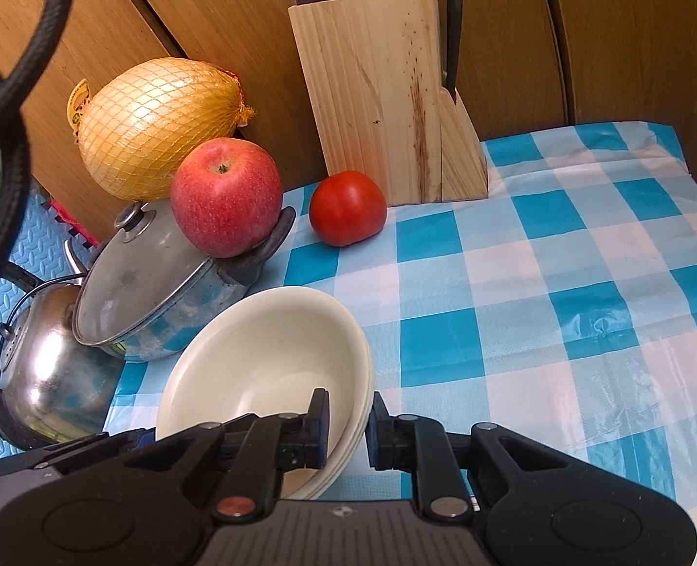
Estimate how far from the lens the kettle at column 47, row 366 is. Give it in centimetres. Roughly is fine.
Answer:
32
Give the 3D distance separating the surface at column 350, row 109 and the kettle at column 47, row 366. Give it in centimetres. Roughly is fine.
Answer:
44
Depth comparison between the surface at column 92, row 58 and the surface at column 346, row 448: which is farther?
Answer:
surface at column 92, row 58
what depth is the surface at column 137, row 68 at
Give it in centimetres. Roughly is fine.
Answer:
26
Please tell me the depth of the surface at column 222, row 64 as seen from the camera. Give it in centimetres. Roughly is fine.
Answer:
33
